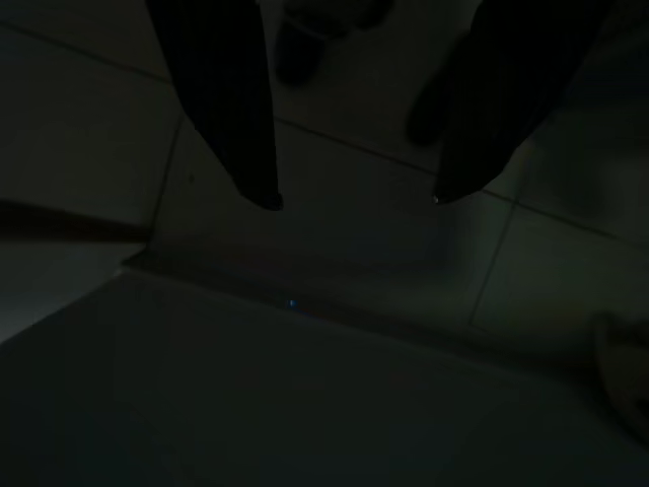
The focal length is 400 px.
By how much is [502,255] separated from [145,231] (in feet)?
2.071

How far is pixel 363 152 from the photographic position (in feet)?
2.189

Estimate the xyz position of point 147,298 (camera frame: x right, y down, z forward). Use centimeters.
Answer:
(-23.4, 6.6, 53.0)

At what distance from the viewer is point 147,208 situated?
25.41 inches

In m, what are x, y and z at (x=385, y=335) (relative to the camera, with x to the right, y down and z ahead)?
(0.101, 0.146, 0.681)

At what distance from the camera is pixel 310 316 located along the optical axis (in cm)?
65.0

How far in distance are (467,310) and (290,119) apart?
47.9 centimetres

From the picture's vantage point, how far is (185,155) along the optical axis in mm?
637

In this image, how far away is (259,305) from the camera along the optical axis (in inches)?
24.44

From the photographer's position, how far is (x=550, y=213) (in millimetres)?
751

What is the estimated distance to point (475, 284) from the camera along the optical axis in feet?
2.493

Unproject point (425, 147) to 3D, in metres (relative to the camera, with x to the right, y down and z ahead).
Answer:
(0.167, -0.169, 0.678)

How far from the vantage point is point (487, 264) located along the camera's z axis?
2.473 feet

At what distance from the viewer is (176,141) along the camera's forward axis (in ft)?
2.074
